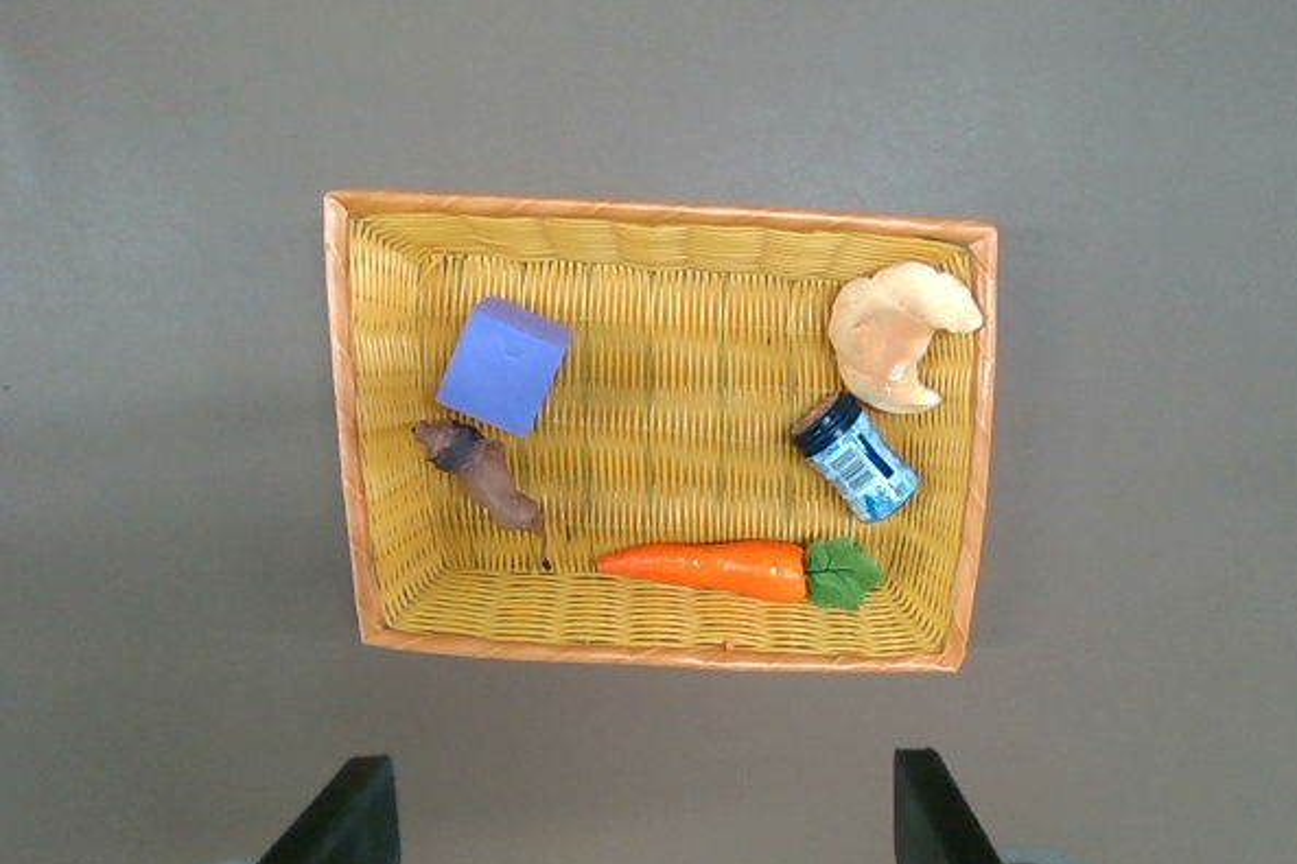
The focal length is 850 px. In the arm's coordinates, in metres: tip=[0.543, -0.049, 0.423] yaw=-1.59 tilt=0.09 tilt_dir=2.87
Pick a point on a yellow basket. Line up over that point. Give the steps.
Yellow basket: pixel (692, 309)
Spot straight below the gripper: (697, 416)
Gap right in the image ≈ -0.002 m
Gap up in the image ≈ 0.072 m
Image right, in the arm's axes = (cos(yaw), sin(yaw)) = (cos(-1.59), sin(-1.59)) = (-0.019, -1.000)
Image up, in the arm's axes = (-sin(yaw), cos(yaw)) = (1.000, -0.019)
Move = gap right × image right + gap up × image up = -0.002 × (-0.019, -1.000) + 0.072 × (1.000, -0.019) = (0.072, 0.001) m
New position = tip + move = (0.543, -0.049) + (0.072, 0.001) = (0.615, -0.048) m
Distance to move = √(0.072² + 0.001²) = 0.072 m
Lined up before the move (within 0.02 m)? 0.072 ≥ 0.02, so no
